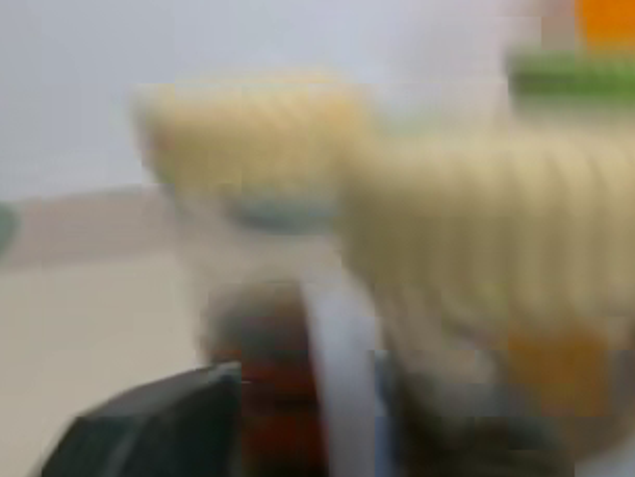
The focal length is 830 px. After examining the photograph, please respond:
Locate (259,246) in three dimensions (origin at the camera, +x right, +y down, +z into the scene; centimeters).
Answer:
(-0.9, 0.2, 14.1)

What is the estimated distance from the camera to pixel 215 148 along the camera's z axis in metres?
0.13

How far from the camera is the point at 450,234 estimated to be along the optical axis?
0.276ft

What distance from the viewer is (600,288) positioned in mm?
78

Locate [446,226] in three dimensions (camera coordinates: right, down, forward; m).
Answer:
(0.013, -0.001, 0.084)

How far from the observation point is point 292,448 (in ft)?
0.49

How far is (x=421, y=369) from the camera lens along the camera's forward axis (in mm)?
87

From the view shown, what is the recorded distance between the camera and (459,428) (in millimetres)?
85

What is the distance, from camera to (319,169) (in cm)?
13.8

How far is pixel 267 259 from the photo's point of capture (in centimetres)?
14.2

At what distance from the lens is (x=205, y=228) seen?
14.2cm

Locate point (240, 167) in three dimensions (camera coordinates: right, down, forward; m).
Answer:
(-0.012, -0.011, 0.134)
